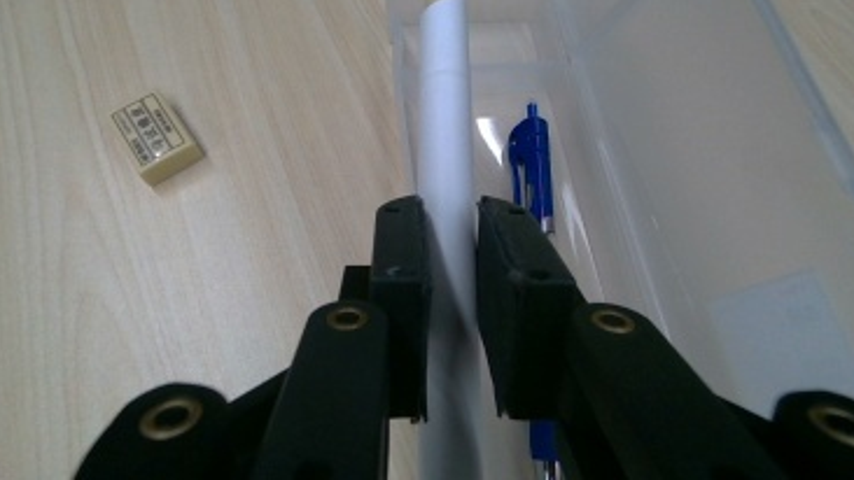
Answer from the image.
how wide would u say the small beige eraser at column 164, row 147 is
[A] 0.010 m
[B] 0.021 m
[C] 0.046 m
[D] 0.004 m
B
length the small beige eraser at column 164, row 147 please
0.031 m
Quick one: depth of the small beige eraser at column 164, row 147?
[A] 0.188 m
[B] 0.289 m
A
